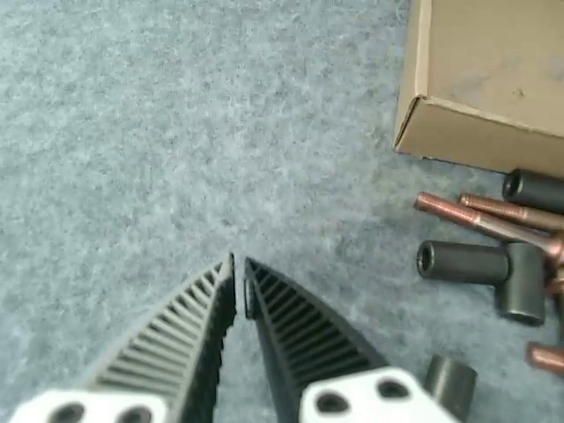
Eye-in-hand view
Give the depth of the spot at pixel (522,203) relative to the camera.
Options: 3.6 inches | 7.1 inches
7.1 inches
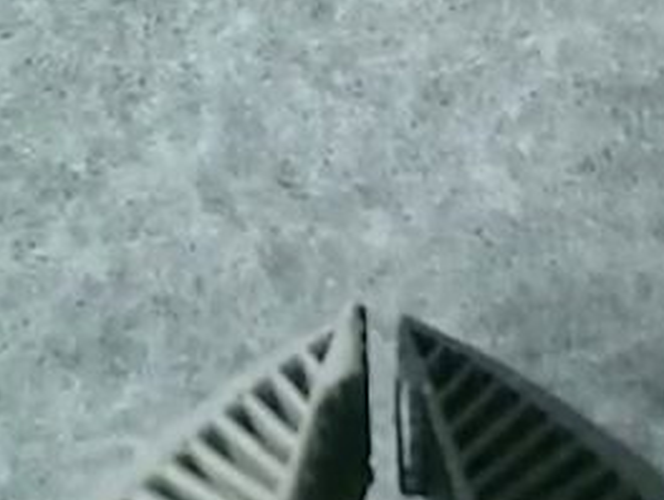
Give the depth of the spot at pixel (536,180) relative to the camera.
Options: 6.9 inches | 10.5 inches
6.9 inches
